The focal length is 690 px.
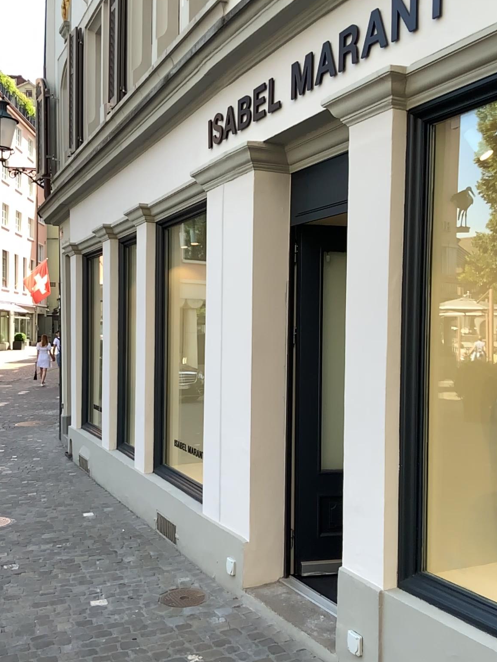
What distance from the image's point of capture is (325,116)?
349 cm

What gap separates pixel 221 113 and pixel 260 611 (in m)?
2.98

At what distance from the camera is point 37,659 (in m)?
3.31

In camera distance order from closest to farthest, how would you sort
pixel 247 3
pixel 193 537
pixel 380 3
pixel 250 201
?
pixel 380 3 < pixel 247 3 < pixel 250 201 < pixel 193 537

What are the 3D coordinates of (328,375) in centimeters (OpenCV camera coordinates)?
(49, 27, 417)

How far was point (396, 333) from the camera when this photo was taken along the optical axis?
9.68 feet

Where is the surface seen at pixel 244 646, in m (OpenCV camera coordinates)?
(-0.02, 1.58, 3.40)

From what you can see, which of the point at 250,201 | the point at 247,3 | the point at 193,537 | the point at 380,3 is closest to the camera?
the point at 380,3

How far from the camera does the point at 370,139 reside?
9.95 feet

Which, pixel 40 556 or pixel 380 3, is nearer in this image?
pixel 380 3

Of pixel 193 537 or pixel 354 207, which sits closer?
pixel 354 207

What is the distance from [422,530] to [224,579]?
5.61ft

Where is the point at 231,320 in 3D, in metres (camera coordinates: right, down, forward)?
(-0.11, -0.07, 4.34)

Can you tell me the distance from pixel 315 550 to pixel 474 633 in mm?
1756

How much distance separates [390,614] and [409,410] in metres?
0.86

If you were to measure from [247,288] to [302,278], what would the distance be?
0.35 metres

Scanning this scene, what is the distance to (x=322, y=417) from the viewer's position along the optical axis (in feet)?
13.7

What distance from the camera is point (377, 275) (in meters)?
3.04

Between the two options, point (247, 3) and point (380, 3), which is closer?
point (380, 3)

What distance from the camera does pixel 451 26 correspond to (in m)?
2.63

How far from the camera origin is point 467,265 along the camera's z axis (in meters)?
3.11

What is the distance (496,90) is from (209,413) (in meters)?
2.77

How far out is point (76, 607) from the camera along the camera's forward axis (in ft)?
12.9
